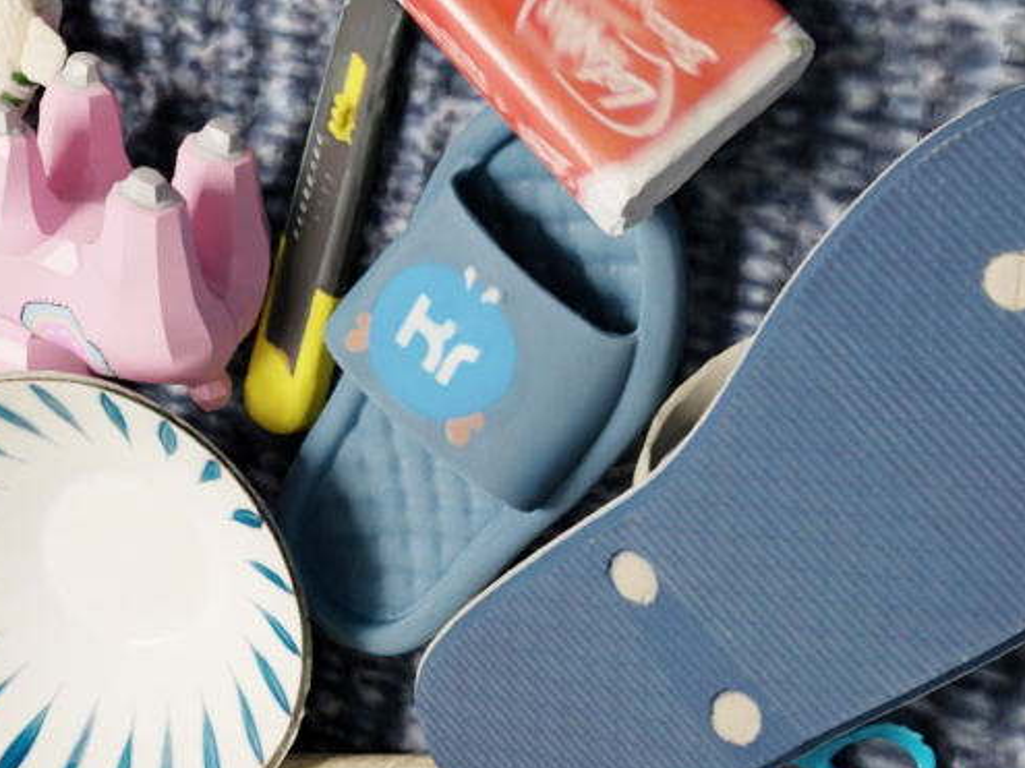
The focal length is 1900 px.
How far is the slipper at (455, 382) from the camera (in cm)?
59.9
